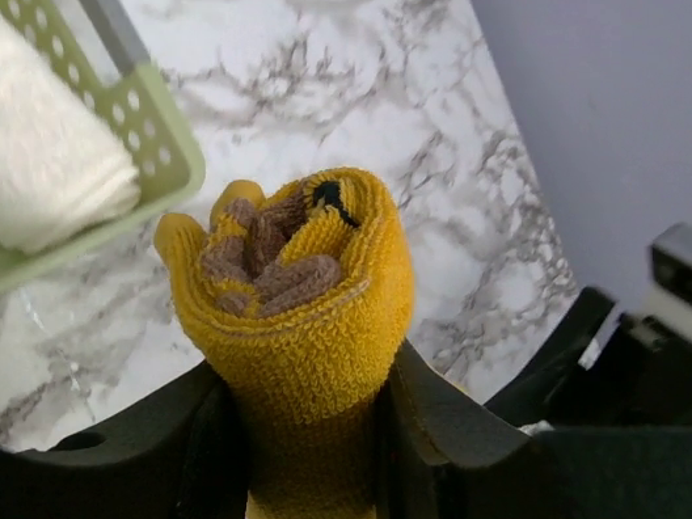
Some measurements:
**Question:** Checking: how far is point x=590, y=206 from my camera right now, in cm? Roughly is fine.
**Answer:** 72

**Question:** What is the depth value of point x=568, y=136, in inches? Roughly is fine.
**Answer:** 28

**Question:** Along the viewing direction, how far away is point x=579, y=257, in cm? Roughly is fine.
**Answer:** 75

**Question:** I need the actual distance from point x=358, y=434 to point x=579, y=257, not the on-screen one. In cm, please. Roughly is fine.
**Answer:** 71

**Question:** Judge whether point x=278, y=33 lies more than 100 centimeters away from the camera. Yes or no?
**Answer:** no

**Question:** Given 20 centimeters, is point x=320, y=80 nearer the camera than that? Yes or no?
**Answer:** no

